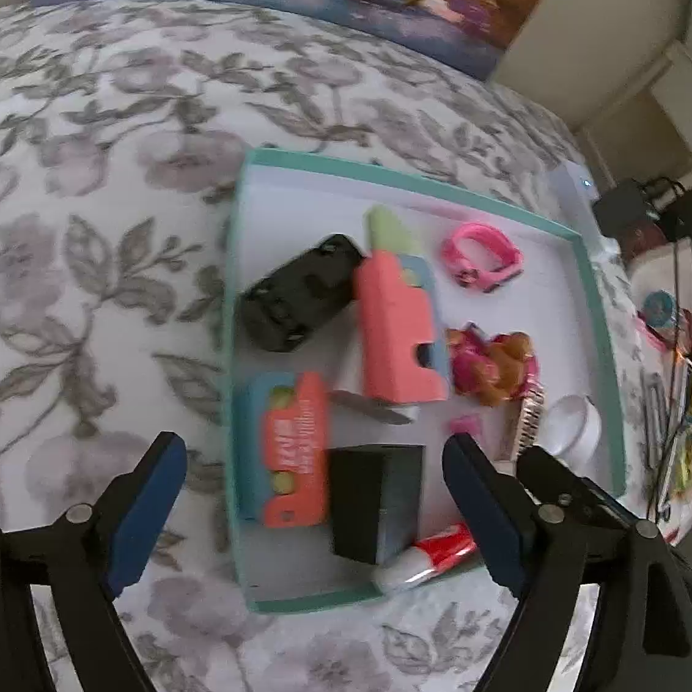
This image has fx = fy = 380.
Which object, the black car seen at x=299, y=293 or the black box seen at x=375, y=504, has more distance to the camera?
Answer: black car
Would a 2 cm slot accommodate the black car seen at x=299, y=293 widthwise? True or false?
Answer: false
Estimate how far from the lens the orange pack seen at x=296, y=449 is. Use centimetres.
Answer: 15.6
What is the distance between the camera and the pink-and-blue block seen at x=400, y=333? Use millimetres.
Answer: 156
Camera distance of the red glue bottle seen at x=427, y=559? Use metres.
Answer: 0.146
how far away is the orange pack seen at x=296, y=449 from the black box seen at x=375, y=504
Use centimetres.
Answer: 4.1
